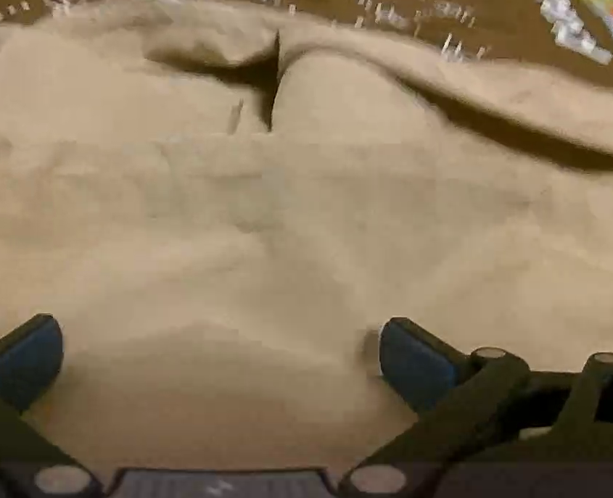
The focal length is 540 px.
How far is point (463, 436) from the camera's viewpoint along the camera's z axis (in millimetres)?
77

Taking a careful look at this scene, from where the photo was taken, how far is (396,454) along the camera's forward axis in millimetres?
73

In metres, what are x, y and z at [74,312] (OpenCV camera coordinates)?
(-0.066, 0.020, 0.145)

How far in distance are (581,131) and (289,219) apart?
0.159 metres

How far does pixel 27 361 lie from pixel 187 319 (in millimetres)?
49

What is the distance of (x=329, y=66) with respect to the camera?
0.221 metres

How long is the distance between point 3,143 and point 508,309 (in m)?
0.192

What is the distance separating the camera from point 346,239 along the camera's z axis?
0.172 m

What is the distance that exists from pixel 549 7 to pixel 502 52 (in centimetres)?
20.8

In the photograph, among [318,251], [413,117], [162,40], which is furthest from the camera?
[162,40]

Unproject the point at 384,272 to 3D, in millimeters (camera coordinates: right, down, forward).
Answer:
(25, 8, 171)

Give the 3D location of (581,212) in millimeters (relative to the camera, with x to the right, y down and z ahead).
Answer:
(118, -12, 208)

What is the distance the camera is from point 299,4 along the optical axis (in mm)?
381

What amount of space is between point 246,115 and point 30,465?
19.4 cm

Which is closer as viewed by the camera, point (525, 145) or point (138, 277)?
point (138, 277)

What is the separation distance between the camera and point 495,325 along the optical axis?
6.68 inches

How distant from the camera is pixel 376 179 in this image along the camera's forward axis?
182mm

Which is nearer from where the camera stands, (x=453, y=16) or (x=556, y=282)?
(x=556, y=282)

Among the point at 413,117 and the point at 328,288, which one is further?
the point at 413,117

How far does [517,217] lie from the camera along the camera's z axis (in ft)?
0.645

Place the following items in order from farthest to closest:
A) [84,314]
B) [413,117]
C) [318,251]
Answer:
[413,117], [318,251], [84,314]

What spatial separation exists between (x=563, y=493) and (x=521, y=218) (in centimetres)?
15.4

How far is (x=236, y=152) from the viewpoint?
176mm
